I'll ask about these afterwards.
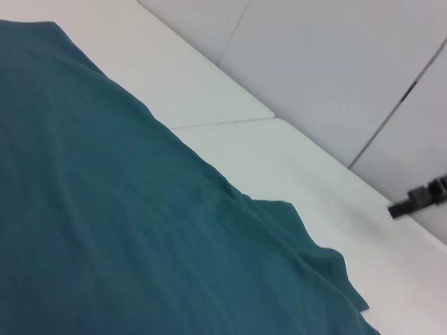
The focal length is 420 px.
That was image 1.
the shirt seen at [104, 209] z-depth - 16 inches.
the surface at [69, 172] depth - 17 inches.
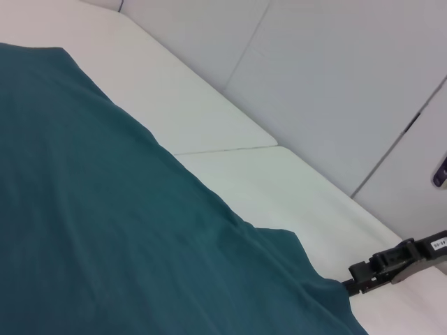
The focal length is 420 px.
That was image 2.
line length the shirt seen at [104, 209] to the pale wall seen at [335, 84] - 23 inches.
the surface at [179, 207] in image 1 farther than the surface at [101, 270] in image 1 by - 5 inches.
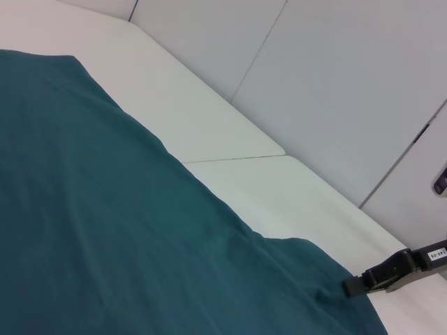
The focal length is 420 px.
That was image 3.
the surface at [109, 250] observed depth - 16 inches.
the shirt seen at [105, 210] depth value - 17 inches.
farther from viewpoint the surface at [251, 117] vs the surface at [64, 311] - The surface at [251, 117].
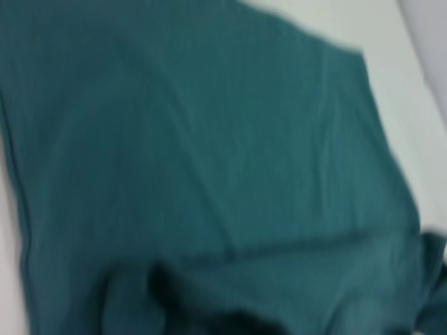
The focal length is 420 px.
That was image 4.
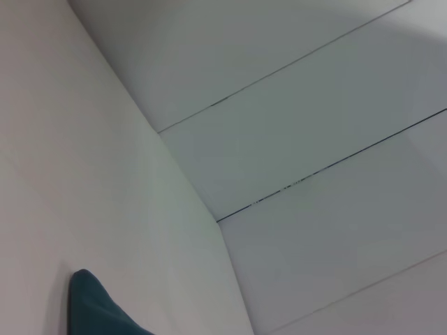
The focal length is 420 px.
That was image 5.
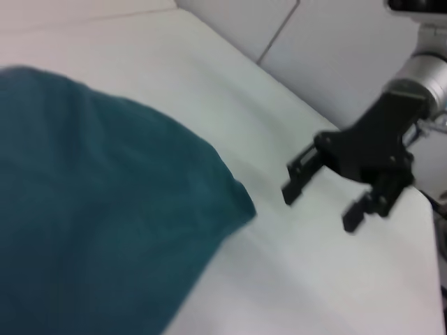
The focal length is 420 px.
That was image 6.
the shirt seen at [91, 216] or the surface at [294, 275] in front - The shirt seen at [91, 216].
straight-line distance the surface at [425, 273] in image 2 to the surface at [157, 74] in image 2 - 24 inches.
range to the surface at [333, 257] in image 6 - 19 inches.
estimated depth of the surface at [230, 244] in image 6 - 16 inches.
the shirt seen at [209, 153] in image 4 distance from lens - 13 inches.
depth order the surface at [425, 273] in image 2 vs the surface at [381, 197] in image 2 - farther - The surface at [381, 197] in image 2.
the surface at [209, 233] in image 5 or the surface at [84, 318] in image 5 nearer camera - The surface at [84, 318] in image 5.
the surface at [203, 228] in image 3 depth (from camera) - 20 inches.
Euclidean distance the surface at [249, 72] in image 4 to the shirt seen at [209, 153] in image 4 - 5 inches.
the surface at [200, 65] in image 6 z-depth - 27 inches.
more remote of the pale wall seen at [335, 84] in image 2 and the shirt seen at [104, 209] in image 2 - The pale wall.
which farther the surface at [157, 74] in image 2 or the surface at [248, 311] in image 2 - The surface at [157, 74] in image 2.
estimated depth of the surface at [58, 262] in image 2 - 14 inches.
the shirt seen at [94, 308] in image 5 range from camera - 14 inches.
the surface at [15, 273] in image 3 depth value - 13 inches.
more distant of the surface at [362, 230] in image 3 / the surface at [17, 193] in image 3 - The surface at [362, 230] in image 3.
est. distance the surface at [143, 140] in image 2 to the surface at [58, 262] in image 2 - 11 inches.
